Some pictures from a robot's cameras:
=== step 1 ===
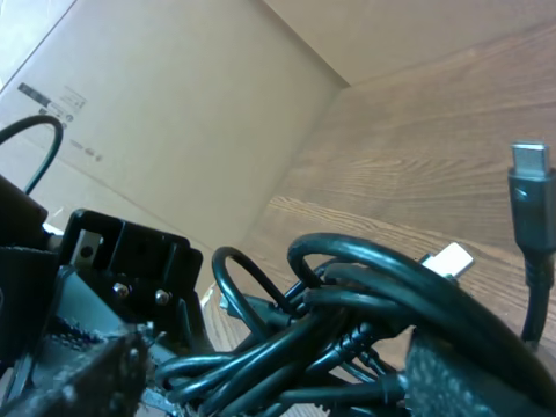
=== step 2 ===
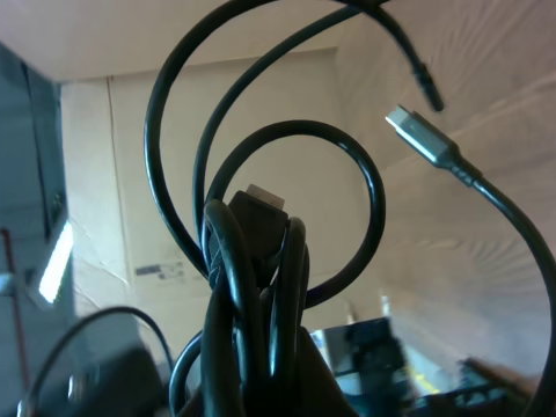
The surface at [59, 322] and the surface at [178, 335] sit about 312.4 cm from each other.
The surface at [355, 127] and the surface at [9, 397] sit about 383.2 cm from each other.
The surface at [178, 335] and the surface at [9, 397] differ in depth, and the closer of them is the surface at [178, 335].
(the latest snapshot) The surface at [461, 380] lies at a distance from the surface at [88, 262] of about 94.1 cm.
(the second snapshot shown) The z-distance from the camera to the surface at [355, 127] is 99.7 cm.
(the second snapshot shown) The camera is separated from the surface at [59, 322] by 350.5 cm.
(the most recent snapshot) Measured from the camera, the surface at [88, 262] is 104.4 cm away.
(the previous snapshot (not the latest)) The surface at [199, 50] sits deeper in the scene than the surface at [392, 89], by 14.7 cm.
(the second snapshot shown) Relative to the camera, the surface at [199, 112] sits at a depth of 108.2 cm.
